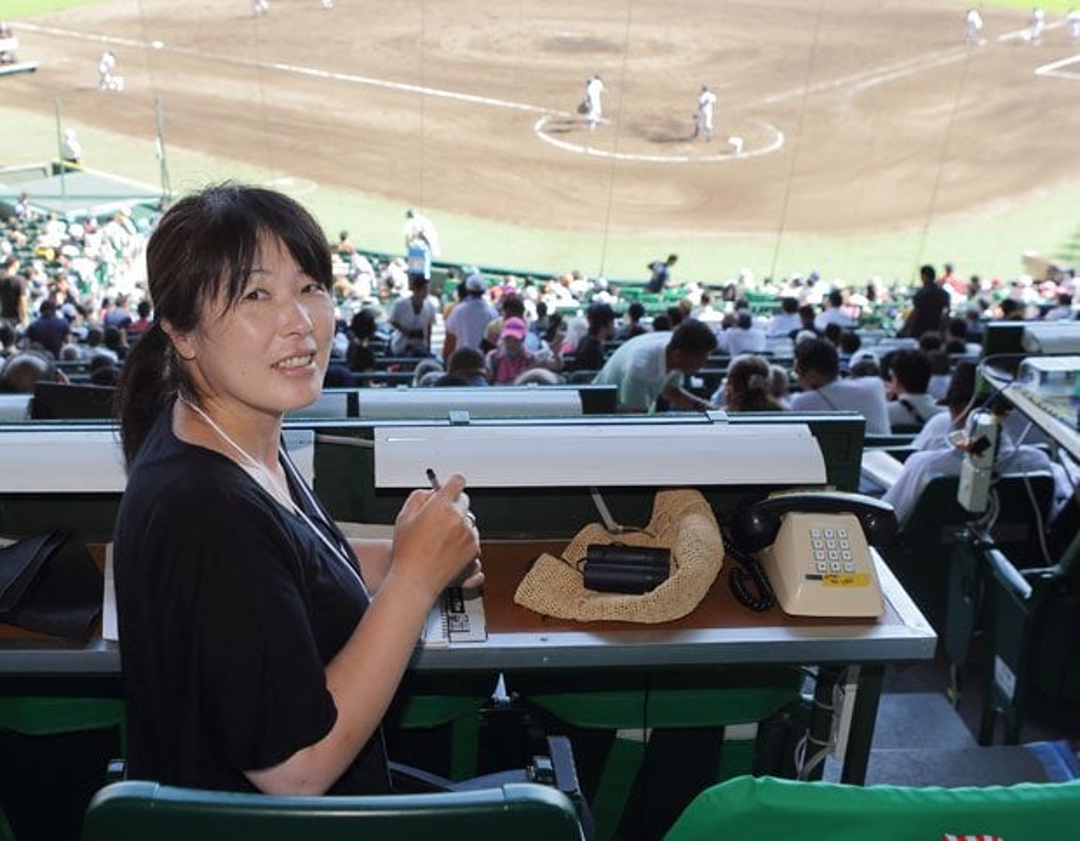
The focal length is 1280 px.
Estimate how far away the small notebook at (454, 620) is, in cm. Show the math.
Edges: (422, 633), (488, 633)
Physical size across the line of sight ~ 11.9 cm
Size in the image = 488 - 422 = 66 px
Depth = focal length * physical size / size in the image = 1280 * 11.9 / 66 = 230.8 cm
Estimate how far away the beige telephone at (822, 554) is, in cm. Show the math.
Edges: (727, 530), (895, 530)
Physical size across the line of sight ~ 32.2 cm
Size in the image = 895 - 727 = 168 px
Depth = focal length * physical size / size in the image = 1280 * 32.2 / 168 = 245.3 cm
